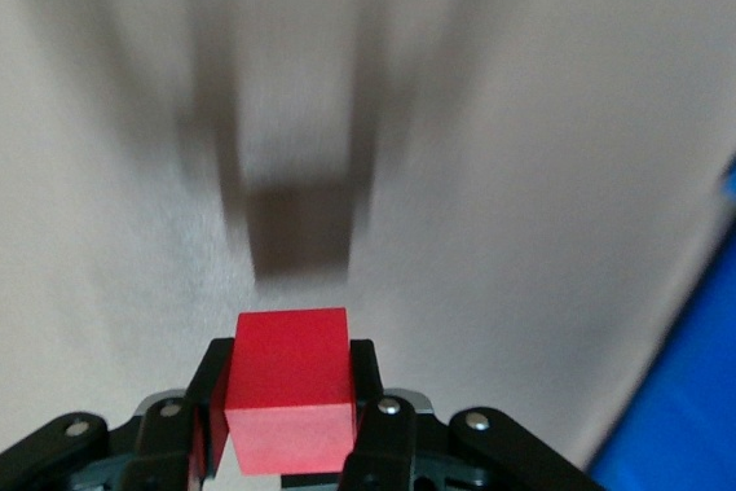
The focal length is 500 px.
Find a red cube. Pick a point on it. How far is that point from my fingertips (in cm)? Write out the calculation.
Where the fingertips would meet: at (292, 364), depth ≈ 16.4 cm
Red cube: at (289, 407), depth ≈ 12.9 cm
Forward = object depth - fingertip depth = 12.9 - 16.4 = -3.5 cm
Right of the fingertips ≈ 0.1 cm
Down from the fingertips ≈ -0.1 cm
Total distance = √(forward² + right² + down²) = √((-3.5)² + 0.1² + (-0.1)²) = 3.5 cm
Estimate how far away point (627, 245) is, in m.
0.212
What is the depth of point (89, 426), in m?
0.108
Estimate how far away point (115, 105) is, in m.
0.153
